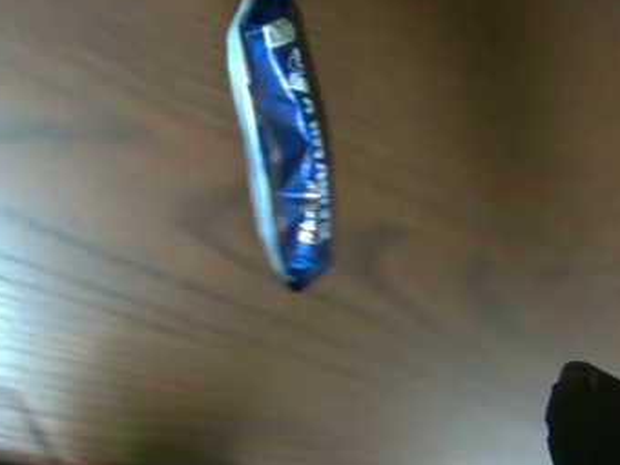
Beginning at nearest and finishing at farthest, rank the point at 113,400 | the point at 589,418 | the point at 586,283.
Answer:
the point at 589,418, the point at 113,400, the point at 586,283

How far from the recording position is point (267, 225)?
0.982ft

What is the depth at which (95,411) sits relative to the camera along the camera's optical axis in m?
0.318

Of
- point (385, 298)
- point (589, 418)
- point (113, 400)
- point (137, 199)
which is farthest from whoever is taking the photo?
point (385, 298)

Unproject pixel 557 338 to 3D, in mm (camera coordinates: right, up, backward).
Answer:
(161, -69, -410)

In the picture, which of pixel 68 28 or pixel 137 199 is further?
pixel 137 199

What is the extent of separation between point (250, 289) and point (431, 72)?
15.2cm

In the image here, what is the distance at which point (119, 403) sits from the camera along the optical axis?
1.054 ft

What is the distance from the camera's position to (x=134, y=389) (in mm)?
321

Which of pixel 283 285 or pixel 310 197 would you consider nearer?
pixel 310 197

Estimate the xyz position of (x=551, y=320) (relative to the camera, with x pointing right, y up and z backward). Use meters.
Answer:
(0.156, -0.056, -0.403)

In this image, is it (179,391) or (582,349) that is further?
(582,349)

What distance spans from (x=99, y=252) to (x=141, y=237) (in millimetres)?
22

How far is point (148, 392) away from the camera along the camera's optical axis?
325 mm

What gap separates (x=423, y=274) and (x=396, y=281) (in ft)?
0.058

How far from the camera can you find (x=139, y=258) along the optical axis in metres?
0.298

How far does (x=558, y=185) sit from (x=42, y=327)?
1.003 ft

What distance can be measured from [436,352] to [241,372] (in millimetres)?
124

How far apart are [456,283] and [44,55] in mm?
262

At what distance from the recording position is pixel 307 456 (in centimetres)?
37.5

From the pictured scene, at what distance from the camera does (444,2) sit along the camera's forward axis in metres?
0.308

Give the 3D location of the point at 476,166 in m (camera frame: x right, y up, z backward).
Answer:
(0.095, 0.038, -0.346)

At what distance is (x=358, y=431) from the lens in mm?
381
